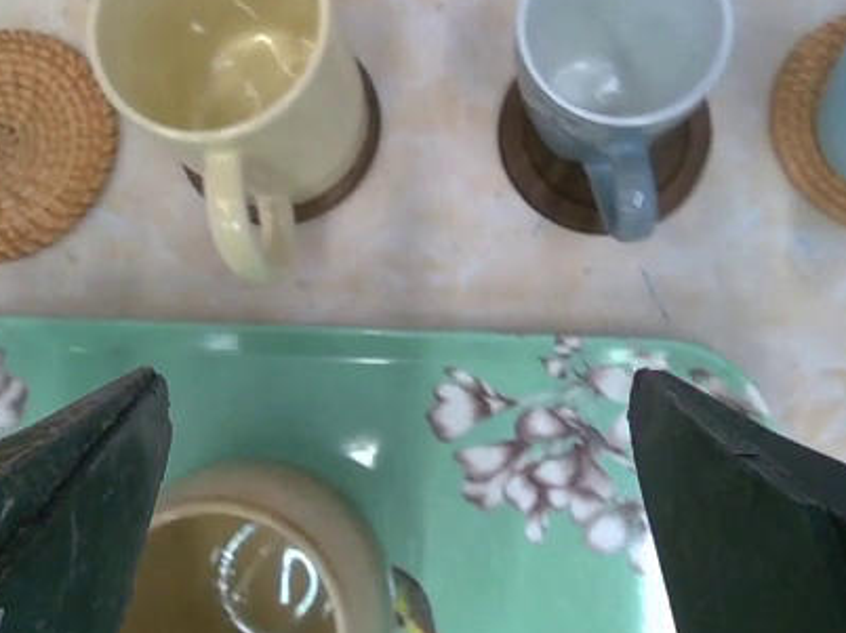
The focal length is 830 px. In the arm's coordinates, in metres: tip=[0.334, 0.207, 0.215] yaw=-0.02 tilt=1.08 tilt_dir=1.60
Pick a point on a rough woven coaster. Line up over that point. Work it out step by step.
Rough woven coaster: pixel (798, 87)
Where the gripper would land: (447, 428)
Gap right in the image ≈ 0.149 m
Gap up in the image ≈ 0.142 m
Image right, in the arm's axes = (cos(yaw), sin(yaw)) = (cos(-0.02), sin(-0.02)) = (1.000, -0.020)
Image up, in the arm's axes = (-sin(yaw), cos(yaw)) = (0.020, 1.000)
Move = gap right × image right + gap up × image up = 0.149 × (1.000, -0.020) + 0.142 × (0.020, 1.000) = (0.152, 0.139) m
New position = tip + move = (0.334, 0.207) + (0.152, 0.139) = (0.486, 0.346) m
Length of the move = √(0.152² + 0.139²) = 0.206 m
Lined up before moving (within 0.02 m)? 0.206 ≥ 0.02, so no
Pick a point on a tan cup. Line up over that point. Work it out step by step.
Tan cup: pixel (219, 53)
Where the gripper would land: (447, 428)
Gap right in the image ≈ -0.094 m
Gap up in the image ≈ 0.154 m
Image right, in the arm's axes = (cos(yaw), sin(yaw)) = (cos(-0.02), sin(-0.02)) = (1.000, -0.020)
Image up, in the arm's axes = (-sin(yaw), cos(yaw)) = (0.020, 1.000)
Move = gap right × image right + gap up × image up = -0.094 × (1.000, -0.020) + 0.154 × (0.020, 1.000) = (-0.091, 0.156) m
New position = tip + move = (0.334, 0.207) + (-0.091, 0.156) = (0.243, 0.363) m
Length of the move = √((-0.091)² + 0.156²) = 0.181 m
Lined up before moving (within 0.02 m)? 0.181 ≥ 0.02, so no
